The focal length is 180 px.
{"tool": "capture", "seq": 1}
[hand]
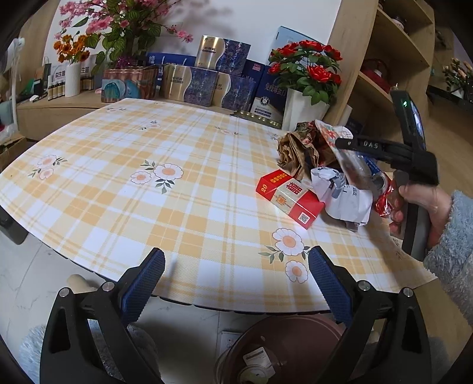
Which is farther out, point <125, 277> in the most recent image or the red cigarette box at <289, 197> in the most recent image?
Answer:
the red cigarette box at <289, 197> in the most recent image
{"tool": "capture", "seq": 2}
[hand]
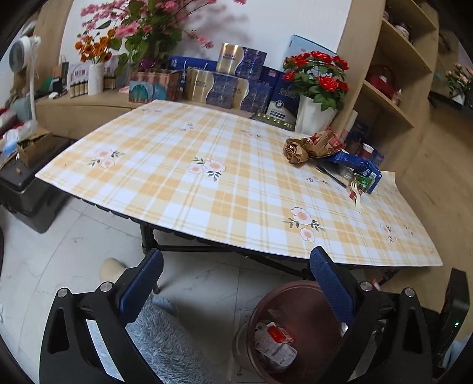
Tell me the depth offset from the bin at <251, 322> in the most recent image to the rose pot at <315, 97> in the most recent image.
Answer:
0.281 metres
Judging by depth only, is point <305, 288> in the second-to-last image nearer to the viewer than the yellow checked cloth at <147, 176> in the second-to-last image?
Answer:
yep
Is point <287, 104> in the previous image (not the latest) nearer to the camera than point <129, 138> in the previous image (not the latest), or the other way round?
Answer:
point <129, 138> in the previous image (not the latest)
